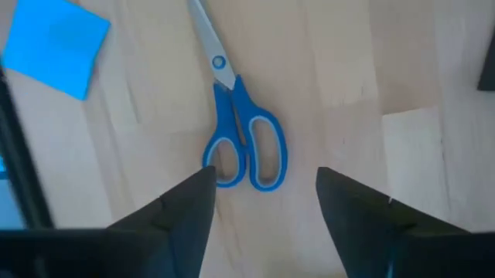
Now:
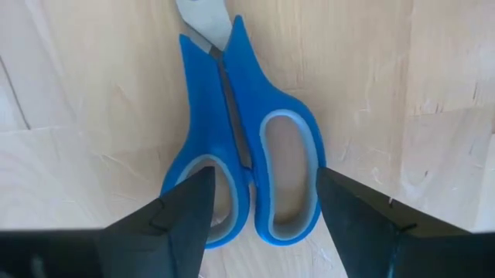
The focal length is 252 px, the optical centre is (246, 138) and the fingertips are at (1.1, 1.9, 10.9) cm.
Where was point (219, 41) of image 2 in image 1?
[230, 85]
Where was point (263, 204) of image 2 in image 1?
[253, 166]
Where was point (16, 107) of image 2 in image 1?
[134, 112]
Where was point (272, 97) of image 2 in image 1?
[254, 109]
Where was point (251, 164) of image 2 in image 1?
[246, 143]
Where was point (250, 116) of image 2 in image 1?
[245, 119]
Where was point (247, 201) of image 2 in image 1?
[244, 164]
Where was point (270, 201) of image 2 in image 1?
[255, 166]
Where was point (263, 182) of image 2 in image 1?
[252, 154]
